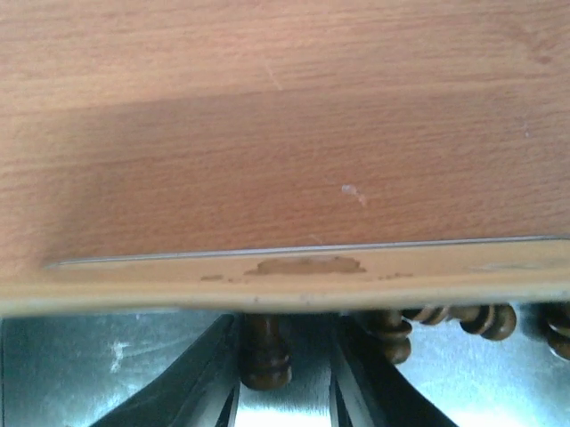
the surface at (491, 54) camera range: 10.1 cm.
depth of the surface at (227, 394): 8.0 cm.
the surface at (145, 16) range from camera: 10.5 cm.
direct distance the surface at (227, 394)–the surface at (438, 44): 11.1 cm.
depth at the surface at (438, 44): 10.2 cm.
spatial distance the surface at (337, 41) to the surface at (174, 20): 5.0 cm.
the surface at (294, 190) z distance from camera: 10.3 cm.
